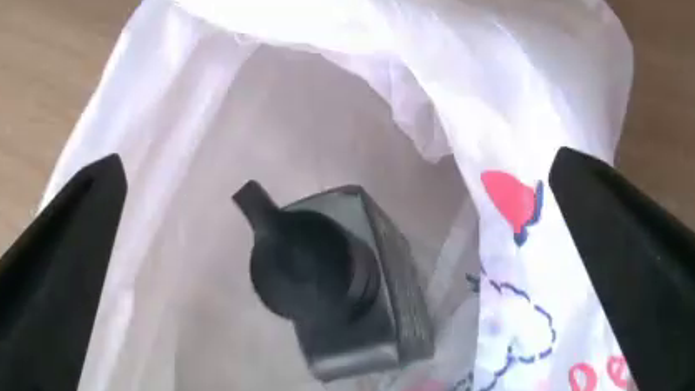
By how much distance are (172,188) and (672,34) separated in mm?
251

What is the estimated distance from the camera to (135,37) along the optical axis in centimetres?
21.6

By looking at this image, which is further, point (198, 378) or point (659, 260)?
point (198, 378)

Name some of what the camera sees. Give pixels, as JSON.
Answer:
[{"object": "shopping bag", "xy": [260, 9]}]

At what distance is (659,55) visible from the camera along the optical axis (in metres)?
0.275

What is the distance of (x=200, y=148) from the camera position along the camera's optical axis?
26.5cm

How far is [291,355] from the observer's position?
10.58 inches

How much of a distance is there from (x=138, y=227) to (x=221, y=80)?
0.079 meters

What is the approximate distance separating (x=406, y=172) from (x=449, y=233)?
0.124 ft

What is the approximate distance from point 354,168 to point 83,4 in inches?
9.85

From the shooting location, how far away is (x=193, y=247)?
11.15 inches

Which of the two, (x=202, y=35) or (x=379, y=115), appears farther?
(x=379, y=115)

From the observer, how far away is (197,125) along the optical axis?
25.2 cm

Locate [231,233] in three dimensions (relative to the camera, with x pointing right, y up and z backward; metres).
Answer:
(-0.063, -0.020, -0.290)

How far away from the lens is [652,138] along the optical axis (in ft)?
0.866

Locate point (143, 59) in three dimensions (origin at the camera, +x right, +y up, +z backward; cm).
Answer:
(-8.4, 5.6, -21.8)

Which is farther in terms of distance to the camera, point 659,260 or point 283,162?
point 283,162

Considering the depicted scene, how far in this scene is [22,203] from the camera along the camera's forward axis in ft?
1.106
